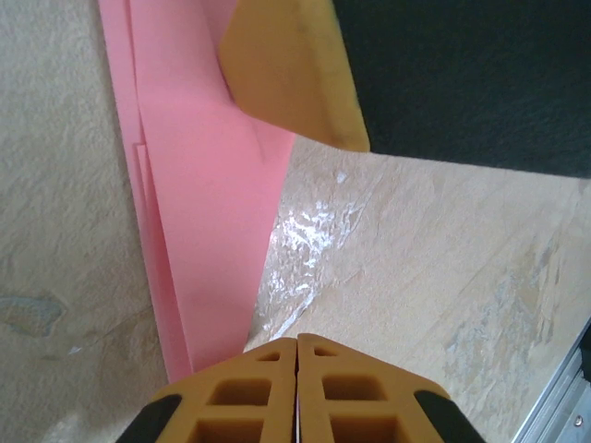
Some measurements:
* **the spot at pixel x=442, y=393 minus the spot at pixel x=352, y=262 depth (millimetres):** -55
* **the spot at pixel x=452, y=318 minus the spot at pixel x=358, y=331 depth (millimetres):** 34
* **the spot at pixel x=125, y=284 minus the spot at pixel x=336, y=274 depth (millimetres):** -36
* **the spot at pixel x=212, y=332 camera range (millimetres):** 91
